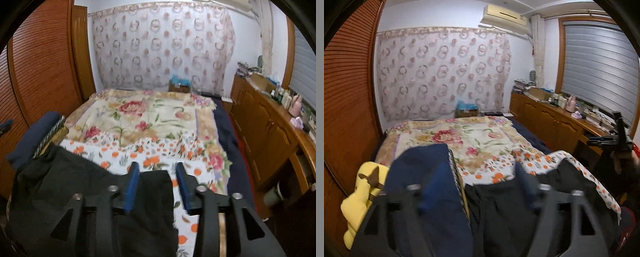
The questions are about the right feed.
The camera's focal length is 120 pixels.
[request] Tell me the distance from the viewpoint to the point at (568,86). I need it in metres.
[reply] About 1.468 metres from the camera.
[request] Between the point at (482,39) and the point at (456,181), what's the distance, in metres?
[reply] That's roughly 2.126 metres.
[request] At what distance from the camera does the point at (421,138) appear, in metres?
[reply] It's roughly 0.962 metres from the lens.
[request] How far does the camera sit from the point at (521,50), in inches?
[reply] The point at (521,50) sits about 72.9 inches away.
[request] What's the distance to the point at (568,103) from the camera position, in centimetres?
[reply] Looks like 136.2 centimetres.
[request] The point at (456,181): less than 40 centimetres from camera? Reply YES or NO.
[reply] YES.
